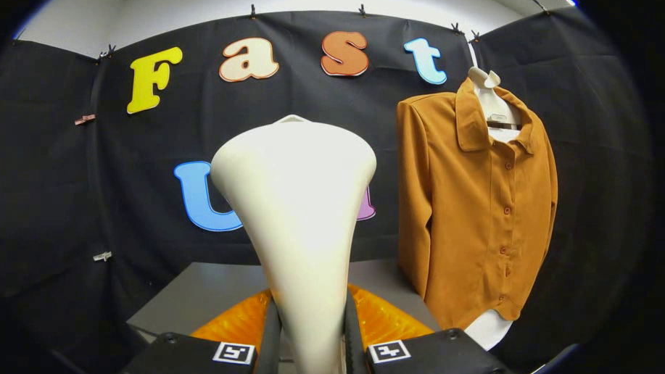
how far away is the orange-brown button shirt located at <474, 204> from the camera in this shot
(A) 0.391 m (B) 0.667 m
(A)
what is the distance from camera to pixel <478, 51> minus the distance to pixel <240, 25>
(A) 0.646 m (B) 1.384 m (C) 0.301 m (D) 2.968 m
(C)
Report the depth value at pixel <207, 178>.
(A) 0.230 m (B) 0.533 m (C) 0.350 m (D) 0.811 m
(D)
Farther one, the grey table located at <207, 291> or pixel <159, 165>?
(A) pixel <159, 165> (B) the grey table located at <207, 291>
(A)
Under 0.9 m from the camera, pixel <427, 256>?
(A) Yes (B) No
(A)
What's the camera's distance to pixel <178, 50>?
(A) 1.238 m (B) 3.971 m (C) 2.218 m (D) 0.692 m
(D)
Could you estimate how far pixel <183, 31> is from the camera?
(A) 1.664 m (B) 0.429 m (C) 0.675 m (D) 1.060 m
(C)
